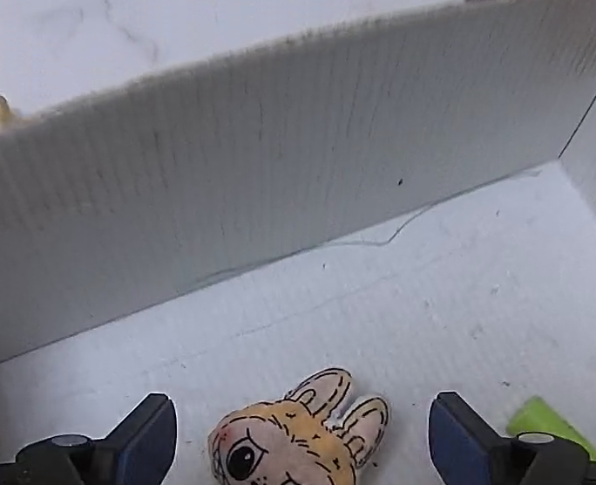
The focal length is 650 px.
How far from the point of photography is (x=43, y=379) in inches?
8.58

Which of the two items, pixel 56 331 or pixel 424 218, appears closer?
pixel 56 331

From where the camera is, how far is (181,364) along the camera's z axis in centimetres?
22.6

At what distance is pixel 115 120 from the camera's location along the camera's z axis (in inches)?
6.03

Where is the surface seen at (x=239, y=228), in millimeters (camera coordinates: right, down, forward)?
(-20, -5, 218)

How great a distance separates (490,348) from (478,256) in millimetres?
39

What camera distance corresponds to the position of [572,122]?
10.17 inches

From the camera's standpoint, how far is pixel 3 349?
210mm

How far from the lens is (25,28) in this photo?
306 mm

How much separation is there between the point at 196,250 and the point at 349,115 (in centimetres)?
6.9

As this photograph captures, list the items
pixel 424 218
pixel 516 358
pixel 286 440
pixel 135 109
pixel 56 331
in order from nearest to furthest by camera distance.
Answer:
pixel 135 109
pixel 286 440
pixel 56 331
pixel 516 358
pixel 424 218

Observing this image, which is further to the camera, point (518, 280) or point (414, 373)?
point (518, 280)

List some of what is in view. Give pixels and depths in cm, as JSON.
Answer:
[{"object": "white cardboard box", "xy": [294, 160], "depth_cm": 20.0}, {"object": "yellow bunny-eared monster-face plush", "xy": [298, 474], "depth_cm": 18.4}]

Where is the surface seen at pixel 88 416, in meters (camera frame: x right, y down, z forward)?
(-0.073, 0.060, 0.214)

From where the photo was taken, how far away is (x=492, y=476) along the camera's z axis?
9.9 centimetres

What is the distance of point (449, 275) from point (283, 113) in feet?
0.355

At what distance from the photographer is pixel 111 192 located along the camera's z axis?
6.81 inches

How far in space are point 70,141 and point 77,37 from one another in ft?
0.596
